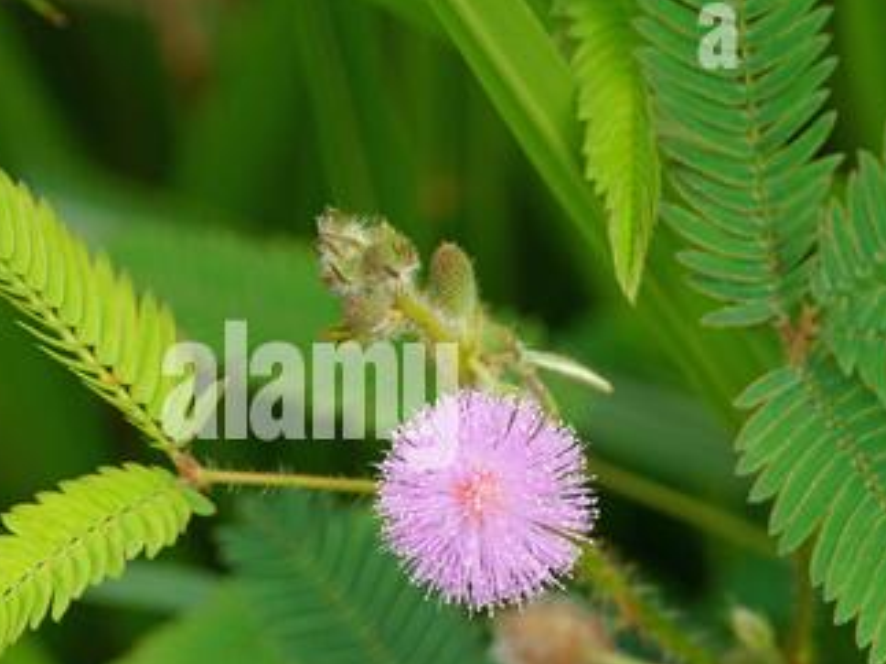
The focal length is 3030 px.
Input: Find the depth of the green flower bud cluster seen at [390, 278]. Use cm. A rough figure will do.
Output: 26 cm.
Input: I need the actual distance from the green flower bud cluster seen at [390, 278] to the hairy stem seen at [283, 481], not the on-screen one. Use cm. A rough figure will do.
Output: 2 cm.
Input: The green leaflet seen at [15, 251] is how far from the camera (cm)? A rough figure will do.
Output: 26 cm.
